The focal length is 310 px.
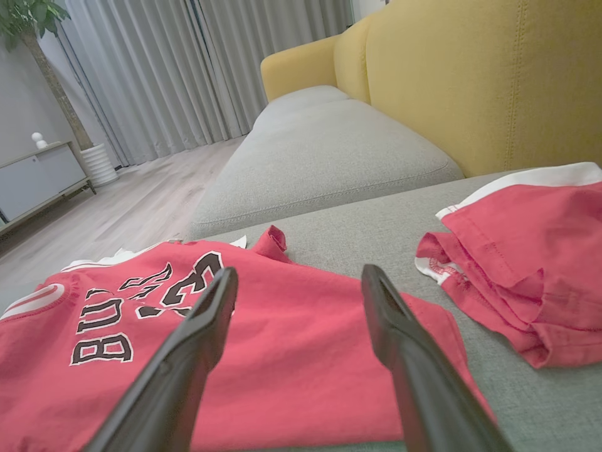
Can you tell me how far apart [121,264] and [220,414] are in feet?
0.951

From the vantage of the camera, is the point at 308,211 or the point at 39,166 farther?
the point at 39,166

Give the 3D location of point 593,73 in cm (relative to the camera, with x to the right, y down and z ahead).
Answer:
(41.3, -21.5, 44.1)

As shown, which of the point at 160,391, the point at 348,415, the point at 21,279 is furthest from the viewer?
the point at 21,279

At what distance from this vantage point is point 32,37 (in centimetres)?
260.2

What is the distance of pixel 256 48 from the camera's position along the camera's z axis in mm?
3256

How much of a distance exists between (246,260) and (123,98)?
153.31 inches

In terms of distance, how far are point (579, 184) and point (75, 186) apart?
3.118 metres

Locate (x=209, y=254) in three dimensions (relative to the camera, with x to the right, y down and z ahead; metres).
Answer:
(-0.086, 0.027, 0.287)

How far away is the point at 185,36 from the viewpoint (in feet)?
10.452

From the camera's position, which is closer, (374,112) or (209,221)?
(209,221)

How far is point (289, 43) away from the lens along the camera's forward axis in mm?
3246

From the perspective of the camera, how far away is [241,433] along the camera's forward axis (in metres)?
0.154

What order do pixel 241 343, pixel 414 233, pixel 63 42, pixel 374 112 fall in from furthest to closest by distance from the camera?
pixel 63 42 → pixel 374 112 → pixel 414 233 → pixel 241 343

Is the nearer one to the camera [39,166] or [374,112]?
[374,112]

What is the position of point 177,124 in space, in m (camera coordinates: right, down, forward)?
(-1.380, -1.123, 3.506)

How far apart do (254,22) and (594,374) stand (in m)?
3.702

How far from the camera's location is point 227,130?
11.752ft

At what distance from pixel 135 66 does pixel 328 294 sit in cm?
388.9

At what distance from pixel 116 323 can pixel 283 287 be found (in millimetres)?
146

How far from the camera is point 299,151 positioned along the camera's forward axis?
2.547 ft

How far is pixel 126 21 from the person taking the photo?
121.90 inches

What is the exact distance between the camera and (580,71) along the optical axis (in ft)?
1.448
